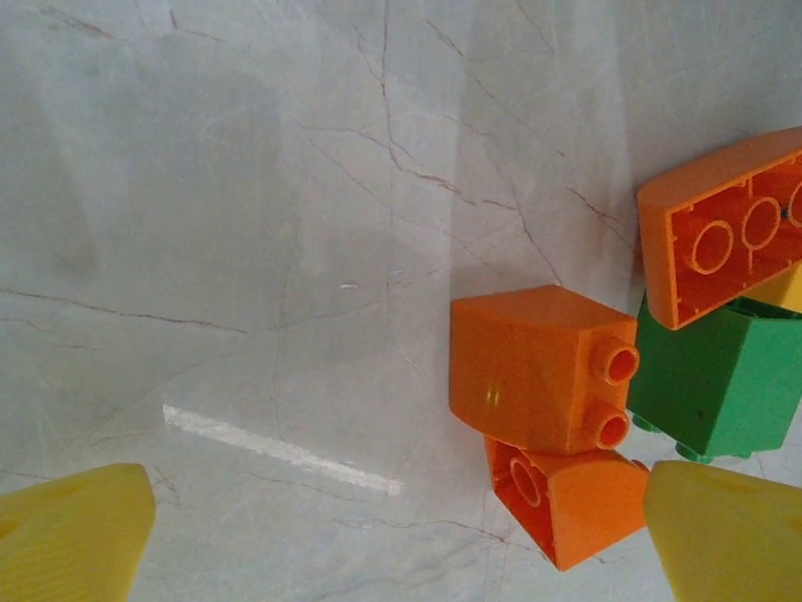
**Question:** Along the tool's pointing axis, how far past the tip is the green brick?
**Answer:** 33 mm

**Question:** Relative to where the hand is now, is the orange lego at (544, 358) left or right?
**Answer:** right

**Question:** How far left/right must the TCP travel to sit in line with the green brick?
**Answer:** right 81 mm

